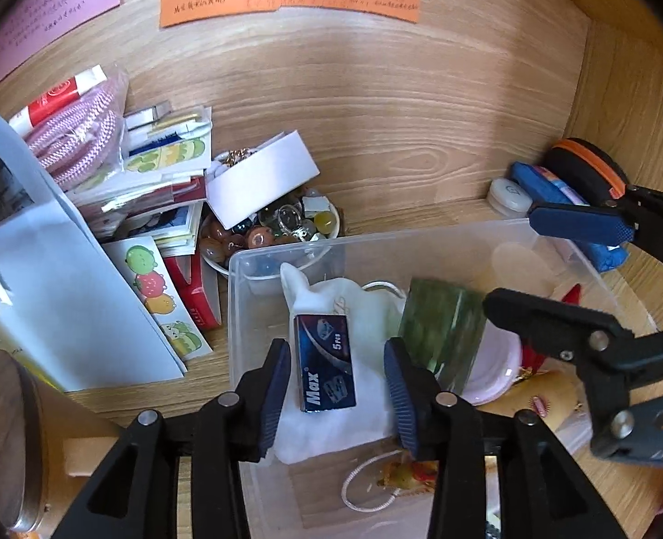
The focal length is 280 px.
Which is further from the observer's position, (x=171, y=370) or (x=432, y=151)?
(x=432, y=151)

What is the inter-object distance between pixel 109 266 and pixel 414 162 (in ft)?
0.94

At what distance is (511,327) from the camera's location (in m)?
0.09

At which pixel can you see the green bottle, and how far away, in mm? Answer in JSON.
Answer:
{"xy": [442, 332], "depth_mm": 113}

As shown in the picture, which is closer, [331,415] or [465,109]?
[331,415]

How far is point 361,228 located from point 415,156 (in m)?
0.10

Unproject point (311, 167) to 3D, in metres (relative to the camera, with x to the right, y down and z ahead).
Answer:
(-0.013, -0.064, 0.169)

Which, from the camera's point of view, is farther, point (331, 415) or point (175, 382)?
point (175, 382)

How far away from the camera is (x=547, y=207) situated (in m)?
0.11

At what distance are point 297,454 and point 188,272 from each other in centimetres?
12.3

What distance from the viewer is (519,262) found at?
162 millimetres

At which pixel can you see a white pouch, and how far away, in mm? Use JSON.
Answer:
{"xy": [362, 309], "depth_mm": 153}

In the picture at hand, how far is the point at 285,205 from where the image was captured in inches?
7.42

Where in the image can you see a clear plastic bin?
(293, 249)

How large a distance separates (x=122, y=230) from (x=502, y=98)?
38.6 centimetres

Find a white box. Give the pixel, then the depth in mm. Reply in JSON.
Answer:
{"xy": [261, 181], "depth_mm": 165}

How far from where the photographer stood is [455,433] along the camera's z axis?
0.193ft

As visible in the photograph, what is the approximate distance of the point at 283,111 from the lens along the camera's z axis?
202 mm

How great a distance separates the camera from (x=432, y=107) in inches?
9.31

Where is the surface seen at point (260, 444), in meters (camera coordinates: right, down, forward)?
(-0.020, 0.049, 0.066)

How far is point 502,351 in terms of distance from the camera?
125mm
